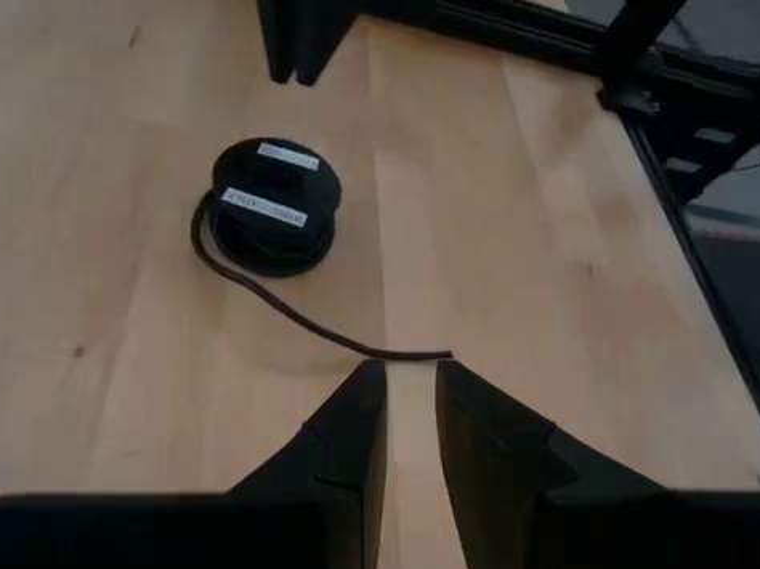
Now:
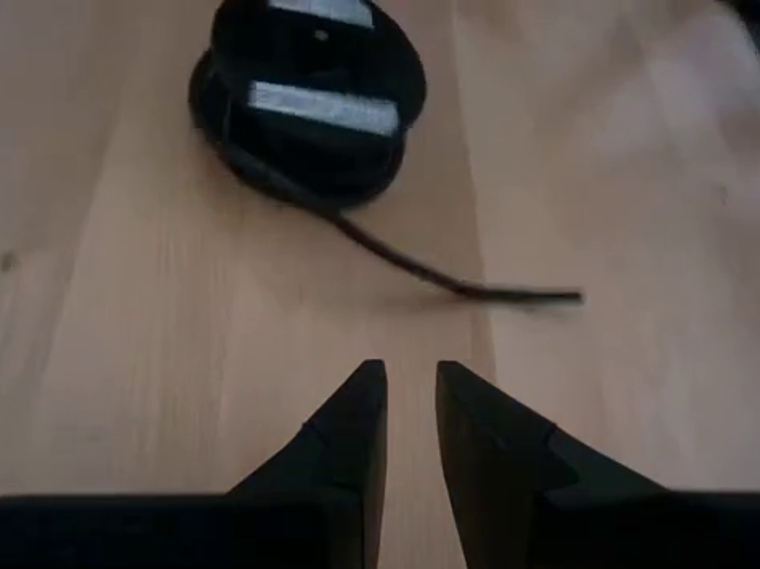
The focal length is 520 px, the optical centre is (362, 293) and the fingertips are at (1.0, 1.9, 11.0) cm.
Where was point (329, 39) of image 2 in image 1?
[291, 176]
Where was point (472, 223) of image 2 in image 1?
[380, 303]
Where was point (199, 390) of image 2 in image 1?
[196, 430]
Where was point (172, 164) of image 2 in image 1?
[179, 272]
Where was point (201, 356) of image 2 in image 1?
[197, 406]
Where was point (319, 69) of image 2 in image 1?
[274, 188]
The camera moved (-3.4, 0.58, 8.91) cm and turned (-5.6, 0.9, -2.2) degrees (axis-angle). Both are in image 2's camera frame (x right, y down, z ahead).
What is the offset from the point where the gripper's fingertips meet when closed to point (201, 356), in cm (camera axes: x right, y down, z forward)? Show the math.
In image 1: (197, 406)
Lens distortion: small
With the camera's turn undone = (197, 406) rotated by (5.6, -0.9, 2.2) degrees = (187, 348)
Parallax in x = 187 - 201 = -14 px
Pixels from centre = 187 - 362 = -175 px
Depth = (focal length * move right - pixels from centre * move ahead) / parallax = (520 * (-3.4) - (-175) * 8.91) / (-14) = (-1768 - (-1559.25)) / (-14) = -208.75 / (-14) = 14.9 cm
Right of the camera = (x - centre x) * depth / focal length = (201 - 362) * 14.9 / 520 = -4.6 cm
Down from the camera = (y - centre y) * depth / focal length = (356 - 293) * 14.9 / 520 = 1.8 cm
From the fingertips = (right, down, depth) - fingertips = (-4.6, 1.8, 14.9) - (1.0, 1.9, 11.0) = (-5.6, -0.1, 3.9) cm
Between the fingers? no
